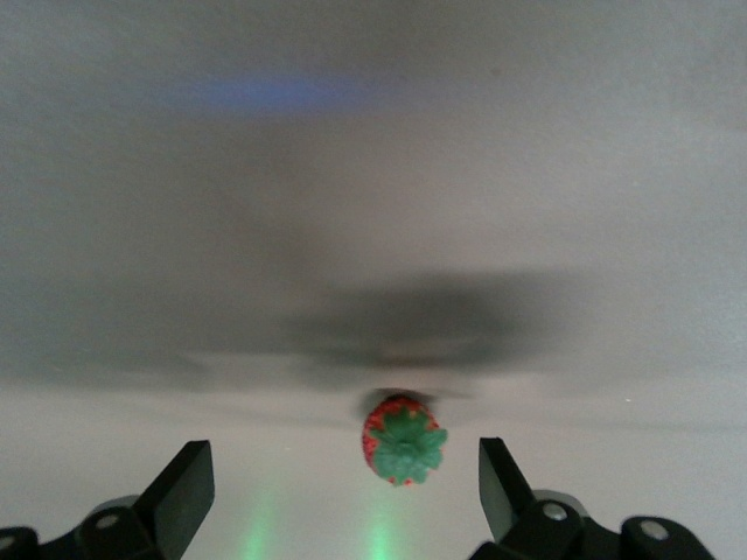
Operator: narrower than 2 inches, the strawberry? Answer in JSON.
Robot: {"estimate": true}
